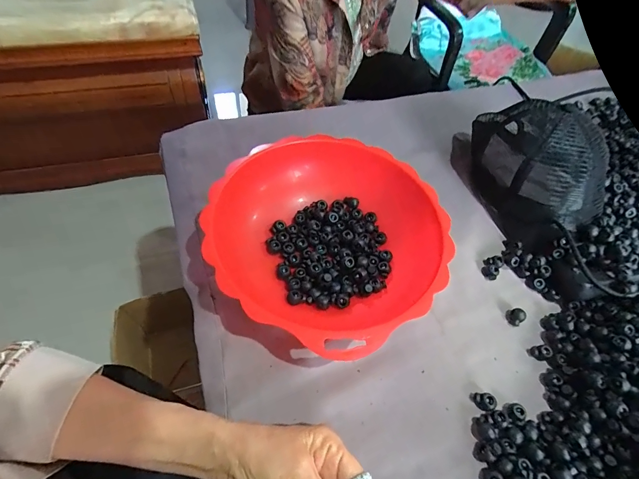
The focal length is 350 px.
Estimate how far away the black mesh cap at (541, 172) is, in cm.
46.7
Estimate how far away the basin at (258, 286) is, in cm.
37.8
